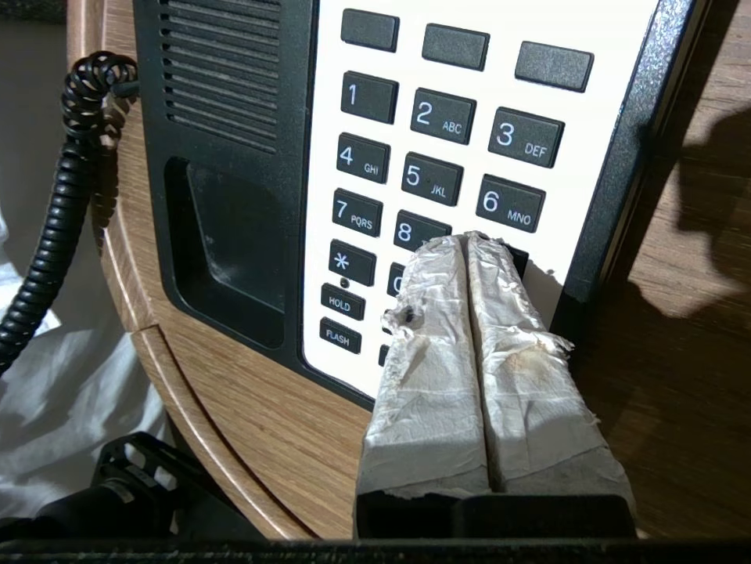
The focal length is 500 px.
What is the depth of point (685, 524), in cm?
15.4
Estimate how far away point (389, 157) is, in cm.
12.8
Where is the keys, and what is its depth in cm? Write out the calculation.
Pixel: (432, 117)
Endpoints: (413, 108), (472, 123)
Span in the image = √((472 - 413)² + (123 - 108)²) = 61 px
Physical span ≈ 1.5 cm
Distance from the camera = focal length × physical span / span in the image = 500 × 1.5 / 61 = 12.3 cm
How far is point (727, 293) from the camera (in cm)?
13.3
